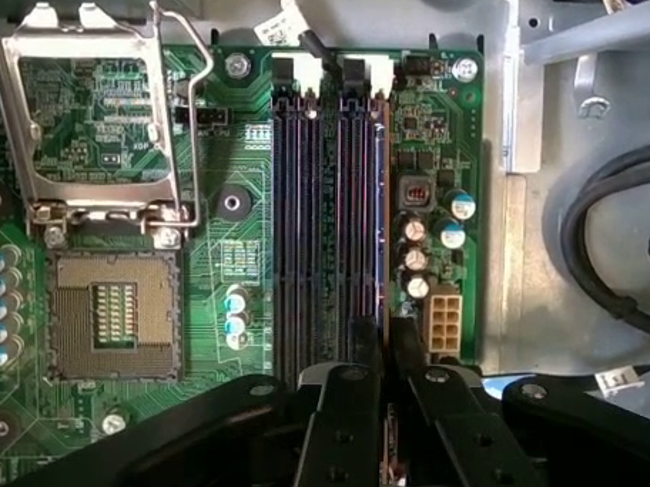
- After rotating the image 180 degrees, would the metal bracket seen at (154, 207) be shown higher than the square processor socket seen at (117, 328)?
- No.
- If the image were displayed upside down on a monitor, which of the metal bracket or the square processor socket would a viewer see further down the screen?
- The metal bracket.
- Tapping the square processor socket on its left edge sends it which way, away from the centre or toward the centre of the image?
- Toward the centre.
